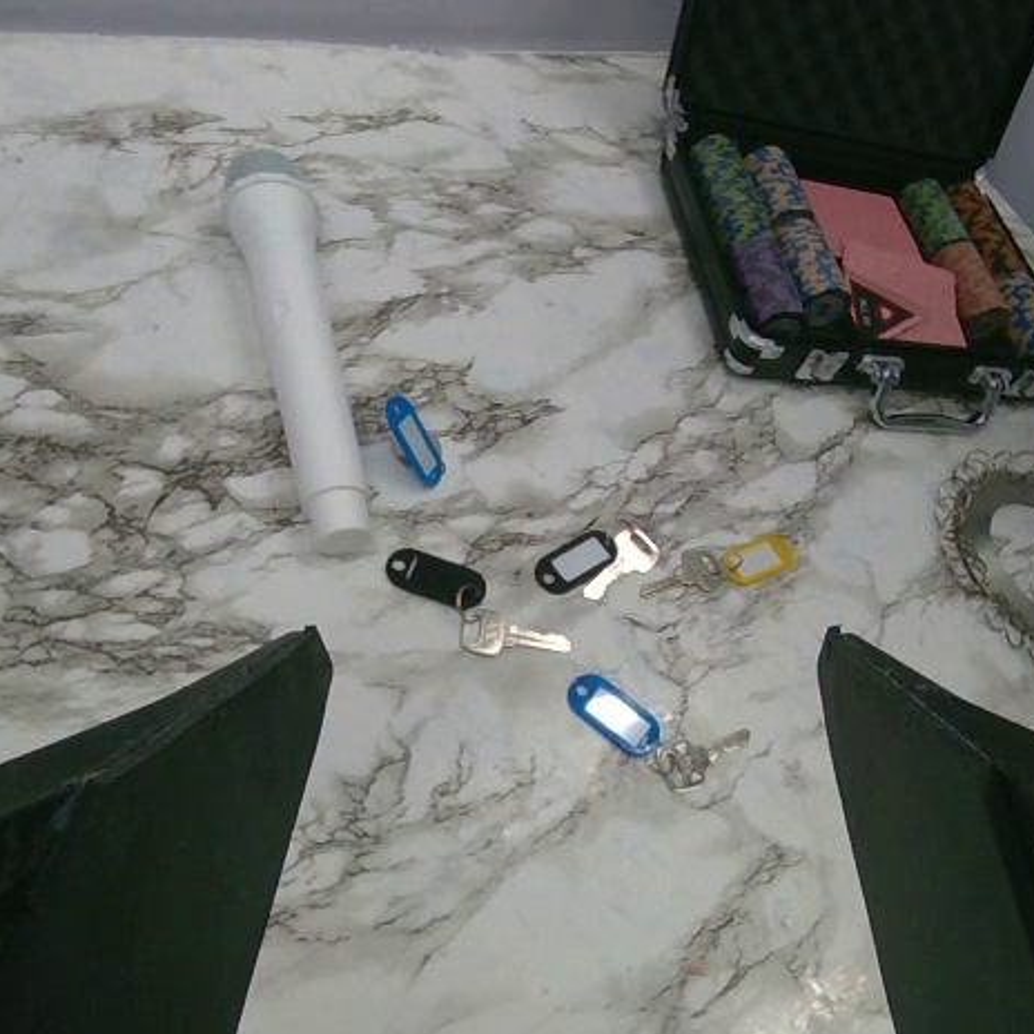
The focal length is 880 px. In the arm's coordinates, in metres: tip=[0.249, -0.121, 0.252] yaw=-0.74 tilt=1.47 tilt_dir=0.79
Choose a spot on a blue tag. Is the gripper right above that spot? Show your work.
Blue tag: pixel (420, 451)
Spot straight below the gripper: (389, 917)
Gap right in the image ≈ -0.015 m (as if seen from straight overhead; perspective puts the point's pixel right of the landing spot)
Gap up in the image ≈ 0.212 m
Image right, in the arm's axes = (cos(yaw), sin(yaw)) = (cos(-0.74), sin(-0.74)) = (0.738, -0.674)
Image up, in the arm's axes = (-sin(yaw), cos(yaw)) = (0.674, 0.738)
Move = gap right × image right + gap up × image up = -0.015 × (0.738, -0.674) + 0.212 × (0.674, 0.738) = (0.132, 0.167) m
Goal = tip + move = (0.249, -0.121) + (0.132, 0.167) = (0.381, 0.046) m
Length of the move = √(0.132² + 0.167²) = 0.213 m
Lined up (within 0.02 m)? 0.213 ≥ 0.02, so no
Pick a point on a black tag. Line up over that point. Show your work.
Black tag: pixel (420, 573)
Spot straight below the gripper: (389, 917)
Gap right in the image ≈ -0.006 m (as if seen from straight overhead; perspective puts the point's pixel right of the landing spot)
Gap up in the image ≈ 0.150 m
Image right, in the arm's axes = (cos(yaw), sin(yaw)) = (cos(-0.74), sin(-0.74)) = (0.738, -0.674)
Image up, in the arm's axes = (-sin(yaw), cos(yaw)) = (0.674, 0.738)
Move = gap right × image right + gap up × image up = -0.006 × (0.738, -0.674) + 0.150 × (0.674, 0.738) = (0.097, 0.115) m
Goal = tip + move = (0.249, -0.121) + (0.097, 0.115) = (0.346, -0.006) m
Length of the move = √(0.097² + 0.115²) = 0.150 m
Lined up before the move (within 0.02 m)? 0.150 ≥ 0.02, so no
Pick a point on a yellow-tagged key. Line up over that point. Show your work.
Yellow-tagged key: pixel (752, 562)
Spot straight below the gripper: (389, 917)
Gap right in the image ≈ 0.173 m
Gap up in the image ≈ 0.195 m
Image right, in the arm's axes = (cos(yaw), sin(yaw)) = (cos(-0.74), sin(-0.74)) = (0.738, -0.674)
Image up, in the arm's axes = (-sin(yaw), cos(yaw)) = (0.674, 0.738)
Move = gap right × image right + gap up × image up = 0.173 × (0.738, -0.674) + 0.195 × (0.674, 0.738) = (0.259, 0.027) m
Goal = tip + move = (0.249, -0.121) + (0.259, 0.027) = (0.508, -0.094) m
Length of the move = √(0.259² + 0.027²) = 0.260 m
Lined up before the move (within 0.02 m)? 0.260 ≥ 0.02, so no
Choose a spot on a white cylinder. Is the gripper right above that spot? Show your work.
White cylinder: pixel (272, 217)
Spot straight below the gripper: (389, 917)
Gap right in the image ≈ -0.108 m
Gap up in the image ≈ 0.320 m
Image right, in the arm's axes = (cos(yaw), sin(yaw)) = (cos(-0.74), sin(-0.74)) = (0.738, -0.674)
Image up, in the arm's axes = (-sin(yaw), cos(yaw)) = (0.674, 0.738)
Move = gap right × image right + gap up × image up = -0.108 × (0.738, -0.674) + 0.320 × (0.674, 0.738) = (0.136, 0.309) m
Goal = tip + move = (0.249, -0.121) + (0.136, 0.309) = (0.385, 0.188) m
Length of the move = √(0.136² + 0.309²) = 0.338 m
Lined up (within 0.02 m)? 0.338 ≥ 0.02, so no
